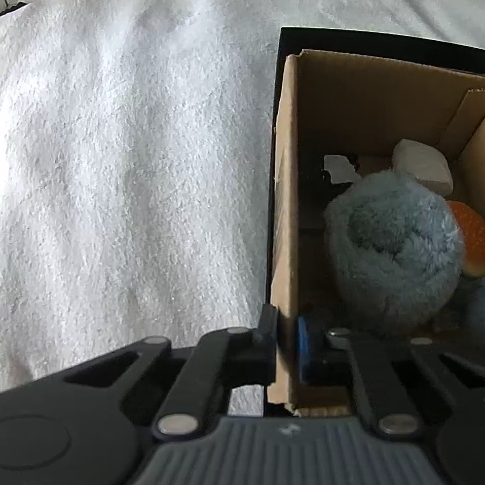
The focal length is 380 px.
**If a hand at the photo's centre retreats from the orange bun-like toy, does it go right or left?**
left

**To keep a tool well away from the orange bun-like toy, on which side of the rolled grey-blue plush should it wait, left or right in the image?**
left

